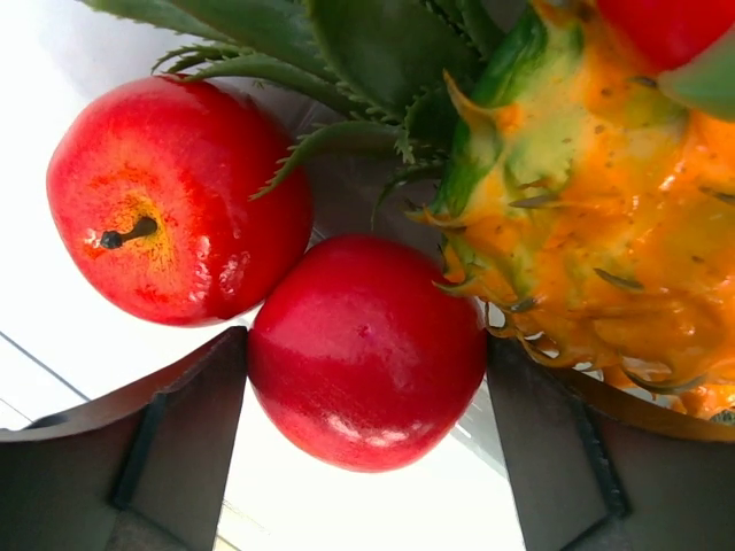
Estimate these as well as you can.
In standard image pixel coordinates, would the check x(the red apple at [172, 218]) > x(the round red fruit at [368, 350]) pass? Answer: no
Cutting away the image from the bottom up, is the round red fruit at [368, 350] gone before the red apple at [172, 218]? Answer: yes
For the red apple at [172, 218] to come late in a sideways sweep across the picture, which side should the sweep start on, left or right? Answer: right
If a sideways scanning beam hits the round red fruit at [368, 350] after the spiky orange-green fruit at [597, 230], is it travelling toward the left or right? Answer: left
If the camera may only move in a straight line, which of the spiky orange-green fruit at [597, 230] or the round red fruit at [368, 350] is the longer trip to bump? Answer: the round red fruit
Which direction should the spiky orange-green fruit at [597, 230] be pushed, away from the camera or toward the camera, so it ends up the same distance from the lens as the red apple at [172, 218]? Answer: away from the camera
